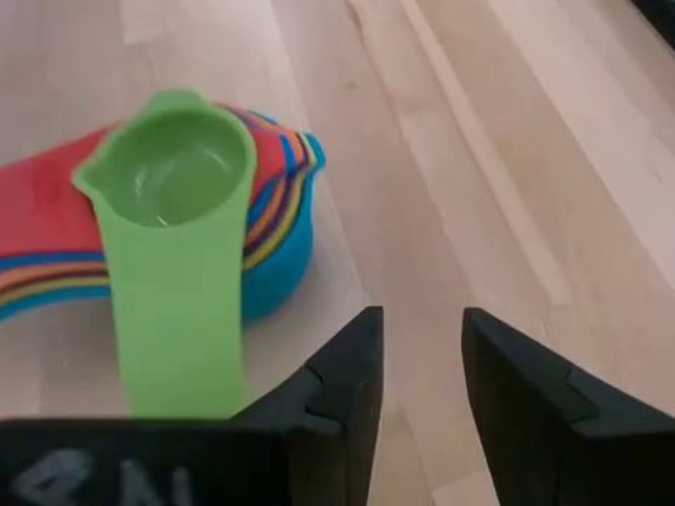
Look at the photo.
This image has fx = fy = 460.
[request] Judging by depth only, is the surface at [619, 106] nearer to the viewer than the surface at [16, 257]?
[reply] No.
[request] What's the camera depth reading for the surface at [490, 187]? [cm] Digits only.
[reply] 23.3
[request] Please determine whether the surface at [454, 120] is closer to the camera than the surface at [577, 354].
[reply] No.
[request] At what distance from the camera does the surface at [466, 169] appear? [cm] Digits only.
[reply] 23.9
